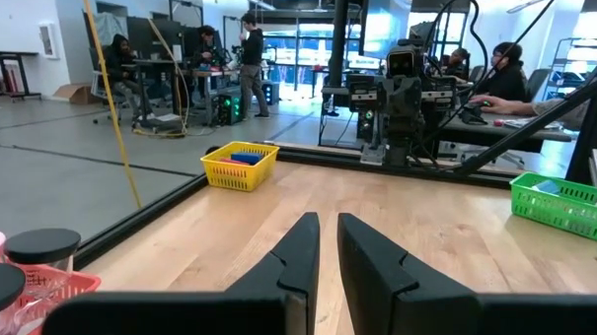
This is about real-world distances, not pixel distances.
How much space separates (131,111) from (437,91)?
4.963 meters

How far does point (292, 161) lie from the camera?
80.1 centimetres

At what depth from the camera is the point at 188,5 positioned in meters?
4.431

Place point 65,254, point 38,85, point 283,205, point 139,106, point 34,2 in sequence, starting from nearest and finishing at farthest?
point 65,254 < point 283,205 < point 139,106 < point 34,2 < point 38,85

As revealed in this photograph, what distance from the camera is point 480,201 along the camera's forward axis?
0.611m

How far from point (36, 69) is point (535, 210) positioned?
7017mm

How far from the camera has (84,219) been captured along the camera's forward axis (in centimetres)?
208.0

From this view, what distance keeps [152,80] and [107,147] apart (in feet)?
3.313

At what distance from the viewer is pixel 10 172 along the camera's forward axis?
9.065ft

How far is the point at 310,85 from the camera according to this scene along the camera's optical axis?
4.483 metres

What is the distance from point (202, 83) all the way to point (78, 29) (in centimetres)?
279.3

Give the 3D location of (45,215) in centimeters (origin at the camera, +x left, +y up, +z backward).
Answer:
(168.2, -31.9, -210.2)

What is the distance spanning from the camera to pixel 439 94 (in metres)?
0.567

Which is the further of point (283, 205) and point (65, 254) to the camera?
point (283, 205)

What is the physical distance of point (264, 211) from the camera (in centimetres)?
53.7

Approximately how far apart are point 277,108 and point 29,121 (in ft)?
11.540

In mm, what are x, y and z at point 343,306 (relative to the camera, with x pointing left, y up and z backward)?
(-48, -148, -337)

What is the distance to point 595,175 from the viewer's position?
1.967 feet

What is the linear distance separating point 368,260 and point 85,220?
2.462 metres

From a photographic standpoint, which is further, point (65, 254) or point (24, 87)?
point (24, 87)

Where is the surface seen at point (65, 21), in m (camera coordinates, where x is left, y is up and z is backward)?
(3.759, 2.366, -5.103)

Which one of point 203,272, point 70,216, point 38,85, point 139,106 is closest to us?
point 203,272

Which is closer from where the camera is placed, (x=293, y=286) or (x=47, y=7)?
(x=293, y=286)
